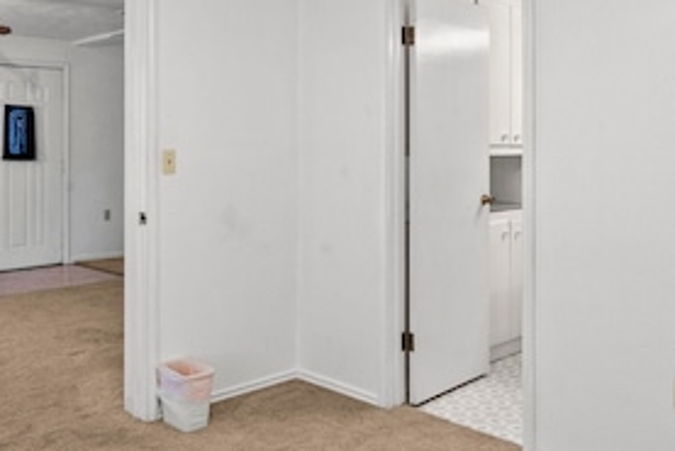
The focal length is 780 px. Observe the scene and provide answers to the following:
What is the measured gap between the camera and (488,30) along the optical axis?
4186 mm

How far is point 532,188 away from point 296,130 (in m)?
1.43

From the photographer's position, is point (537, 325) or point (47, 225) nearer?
point (537, 325)

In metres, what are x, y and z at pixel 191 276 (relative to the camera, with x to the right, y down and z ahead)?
(-0.69, 0.23, 3.69)

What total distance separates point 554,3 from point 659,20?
1.37ft

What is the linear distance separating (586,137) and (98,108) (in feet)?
21.0

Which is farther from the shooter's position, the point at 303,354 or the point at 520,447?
the point at 303,354

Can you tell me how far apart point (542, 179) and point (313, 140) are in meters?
1.35

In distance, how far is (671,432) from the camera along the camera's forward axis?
2808mm

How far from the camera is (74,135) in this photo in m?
8.02

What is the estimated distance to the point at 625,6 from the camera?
2753 mm

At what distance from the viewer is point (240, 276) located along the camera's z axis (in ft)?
12.7

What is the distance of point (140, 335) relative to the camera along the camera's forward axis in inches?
141

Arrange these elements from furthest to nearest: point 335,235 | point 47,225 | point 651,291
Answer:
1. point 47,225
2. point 335,235
3. point 651,291

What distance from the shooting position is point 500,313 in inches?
178

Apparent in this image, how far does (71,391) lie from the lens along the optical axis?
396 centimetres

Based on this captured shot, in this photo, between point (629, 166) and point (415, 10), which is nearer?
point (629, 166)

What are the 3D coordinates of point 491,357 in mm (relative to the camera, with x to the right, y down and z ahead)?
(857, 715, 4497)

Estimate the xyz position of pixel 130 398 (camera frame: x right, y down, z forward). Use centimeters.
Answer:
(-94, 77, 364)

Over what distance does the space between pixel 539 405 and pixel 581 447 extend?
20 centimetres

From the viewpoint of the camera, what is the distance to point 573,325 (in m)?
3.03

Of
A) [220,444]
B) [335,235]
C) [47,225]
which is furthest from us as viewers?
[47,225]

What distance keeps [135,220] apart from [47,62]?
4.89 metres
